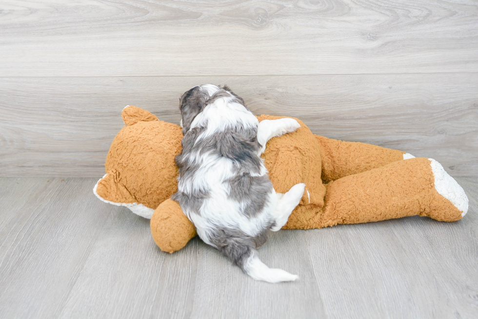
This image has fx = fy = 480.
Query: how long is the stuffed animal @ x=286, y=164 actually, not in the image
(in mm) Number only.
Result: 618
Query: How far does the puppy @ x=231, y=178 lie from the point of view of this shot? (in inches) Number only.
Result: 29.8
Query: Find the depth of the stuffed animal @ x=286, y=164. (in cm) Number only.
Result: 82.8
